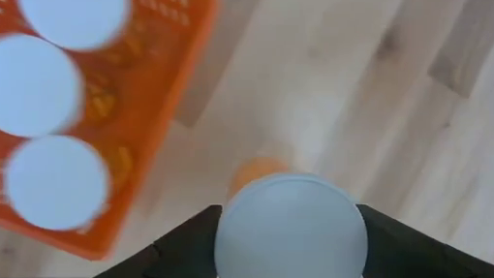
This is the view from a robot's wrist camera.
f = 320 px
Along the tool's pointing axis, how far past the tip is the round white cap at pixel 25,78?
about 1.8 inches

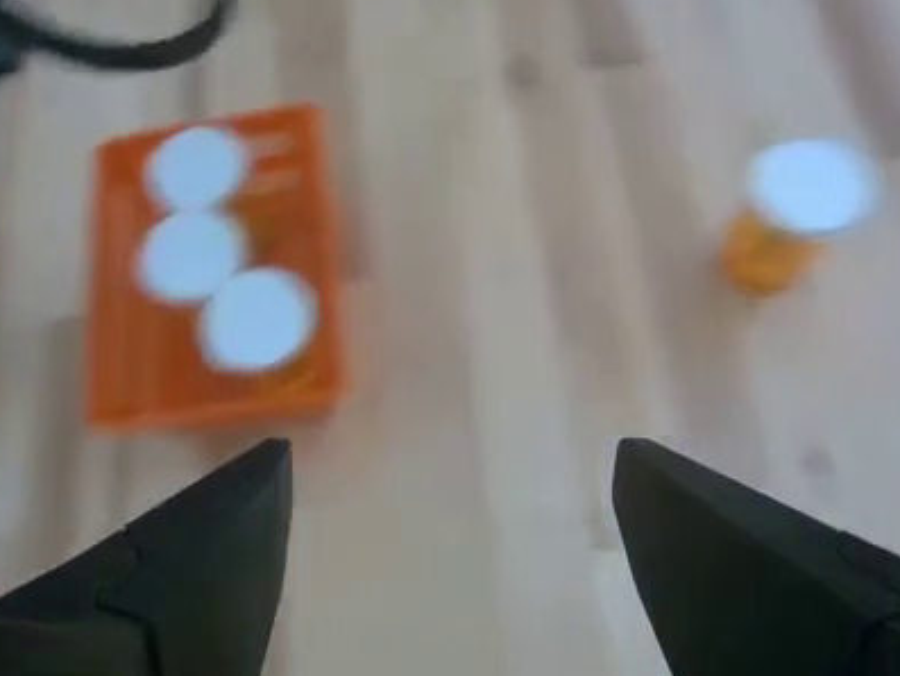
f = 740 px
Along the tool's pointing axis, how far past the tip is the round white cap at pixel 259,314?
about 7.5 inches

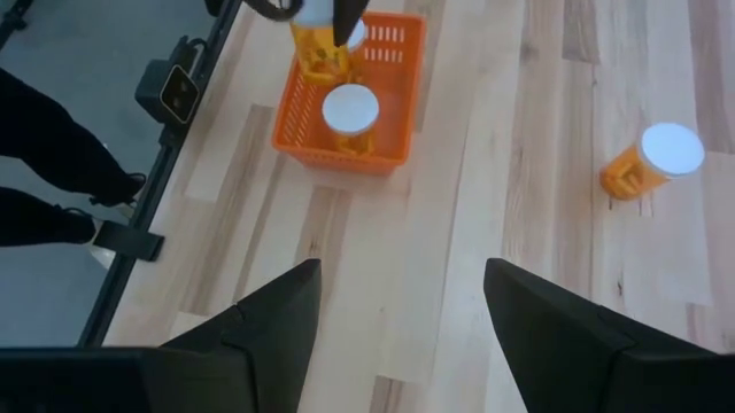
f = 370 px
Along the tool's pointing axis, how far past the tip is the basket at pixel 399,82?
about 12.2 inches

